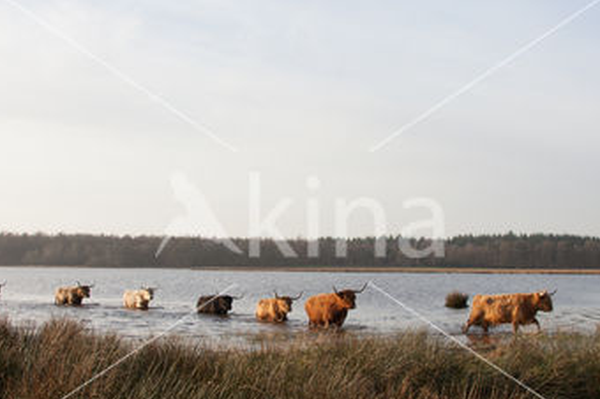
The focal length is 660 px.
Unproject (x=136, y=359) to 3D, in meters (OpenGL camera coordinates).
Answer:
(-2.05, -2.02, -8.29)

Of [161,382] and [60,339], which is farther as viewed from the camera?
[60,339]

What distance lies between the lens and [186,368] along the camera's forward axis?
8.36m

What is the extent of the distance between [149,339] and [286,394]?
4.75 meters

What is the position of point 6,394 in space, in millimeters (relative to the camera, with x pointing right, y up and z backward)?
(-2797, -1868, -6289)

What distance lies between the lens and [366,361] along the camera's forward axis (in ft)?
30.6

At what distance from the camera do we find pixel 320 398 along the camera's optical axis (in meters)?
5.47

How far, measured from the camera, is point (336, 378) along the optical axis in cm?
630

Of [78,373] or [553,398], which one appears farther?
[553,398]

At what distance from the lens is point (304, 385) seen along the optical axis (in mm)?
6140

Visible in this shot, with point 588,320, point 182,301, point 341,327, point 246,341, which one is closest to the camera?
point 246,341

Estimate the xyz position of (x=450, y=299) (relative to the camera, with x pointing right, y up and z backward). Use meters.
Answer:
(7.82, -5.23, -34.23)

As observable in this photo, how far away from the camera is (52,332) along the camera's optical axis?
29.3ft

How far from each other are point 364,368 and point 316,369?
167 cm

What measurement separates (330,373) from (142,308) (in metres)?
21.5

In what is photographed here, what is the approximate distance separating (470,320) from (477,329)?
103 cm

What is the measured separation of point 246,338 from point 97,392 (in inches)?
417

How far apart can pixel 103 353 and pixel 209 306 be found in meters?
19.7

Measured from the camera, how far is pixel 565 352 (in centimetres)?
1092

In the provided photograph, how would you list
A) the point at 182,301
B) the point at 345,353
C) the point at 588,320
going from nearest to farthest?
the point at 345,353, the point at 588,320, the point at 182,301

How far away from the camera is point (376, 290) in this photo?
1958 inches

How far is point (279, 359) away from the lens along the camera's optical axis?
29.7ft

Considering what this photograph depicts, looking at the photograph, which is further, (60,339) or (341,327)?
(341,327)
